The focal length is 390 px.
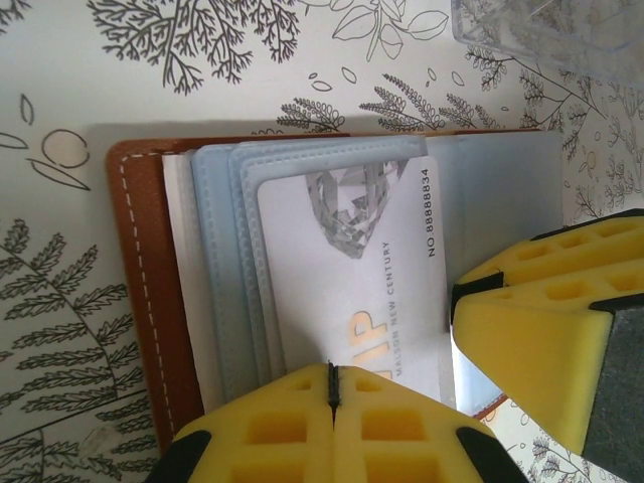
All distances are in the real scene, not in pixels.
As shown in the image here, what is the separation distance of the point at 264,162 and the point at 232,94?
20 mm

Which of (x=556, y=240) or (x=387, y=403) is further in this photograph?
(x=556, y=240)

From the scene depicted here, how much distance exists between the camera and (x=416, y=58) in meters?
0.123

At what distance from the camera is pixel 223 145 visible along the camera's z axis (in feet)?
0.268

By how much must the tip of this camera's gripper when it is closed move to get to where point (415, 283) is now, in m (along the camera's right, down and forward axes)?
(0.023, -0.023, 0.015)

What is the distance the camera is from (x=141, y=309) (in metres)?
0.079

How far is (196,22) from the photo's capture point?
0.085 meters

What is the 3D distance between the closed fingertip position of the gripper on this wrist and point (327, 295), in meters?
0.022

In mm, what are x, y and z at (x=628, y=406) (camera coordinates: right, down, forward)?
(64, 34, 82)

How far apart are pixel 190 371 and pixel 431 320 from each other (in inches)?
2.62

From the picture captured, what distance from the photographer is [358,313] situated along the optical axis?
3.90 inches

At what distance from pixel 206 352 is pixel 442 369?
0.233ft

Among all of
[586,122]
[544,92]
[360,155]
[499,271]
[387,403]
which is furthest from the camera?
[586,122]

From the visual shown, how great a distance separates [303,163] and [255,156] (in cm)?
1.1

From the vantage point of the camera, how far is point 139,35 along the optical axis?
0.259ft

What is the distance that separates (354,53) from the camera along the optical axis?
11.0cm

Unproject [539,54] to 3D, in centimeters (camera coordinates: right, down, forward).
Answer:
(9.0, -7.8, 16.2)

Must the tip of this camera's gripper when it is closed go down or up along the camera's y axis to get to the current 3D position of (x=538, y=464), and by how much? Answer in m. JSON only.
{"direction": "down", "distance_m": 0.068}

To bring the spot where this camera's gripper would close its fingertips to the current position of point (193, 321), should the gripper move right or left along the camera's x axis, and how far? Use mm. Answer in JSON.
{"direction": "left", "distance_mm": 29}

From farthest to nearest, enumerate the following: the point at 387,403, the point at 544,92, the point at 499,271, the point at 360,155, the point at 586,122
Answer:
1. the point at 586,122
2. the point at 544,92
3. the point at 499,271
4. the point at 360,155
5. the point at 387,403

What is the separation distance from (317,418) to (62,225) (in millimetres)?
59

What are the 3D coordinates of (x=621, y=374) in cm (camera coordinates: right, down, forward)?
(6.1, 2.8, 8.0)

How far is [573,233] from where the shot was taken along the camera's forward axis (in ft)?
0.414

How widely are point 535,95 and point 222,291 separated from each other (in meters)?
0.154

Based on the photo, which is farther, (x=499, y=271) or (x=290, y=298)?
(x=499, y=271)

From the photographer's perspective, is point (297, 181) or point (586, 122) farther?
point (586, 122)

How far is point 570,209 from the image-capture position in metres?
0.184
